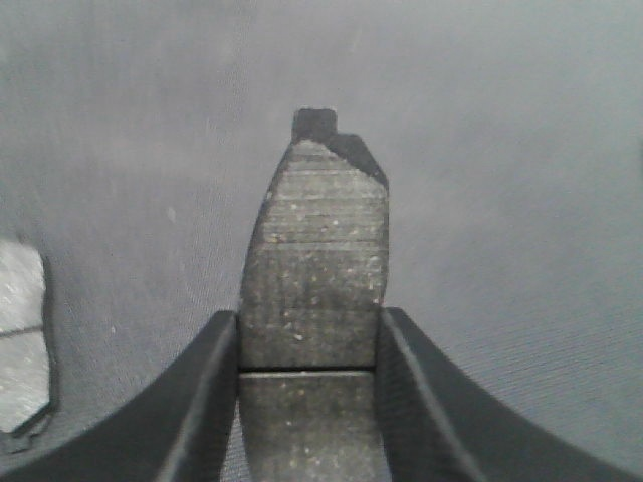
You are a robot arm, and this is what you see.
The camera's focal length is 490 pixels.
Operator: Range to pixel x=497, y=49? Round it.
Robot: 19 in
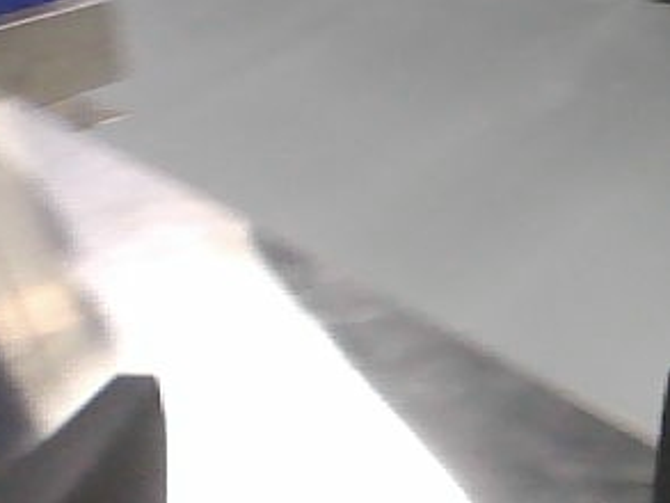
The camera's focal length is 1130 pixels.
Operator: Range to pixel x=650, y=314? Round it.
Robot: 62 in
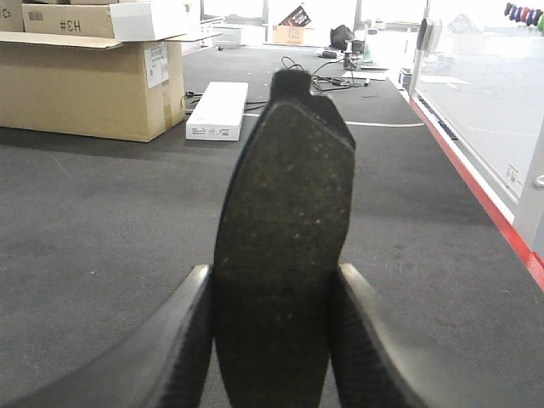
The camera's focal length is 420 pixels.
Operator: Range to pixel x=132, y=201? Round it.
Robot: 31 in
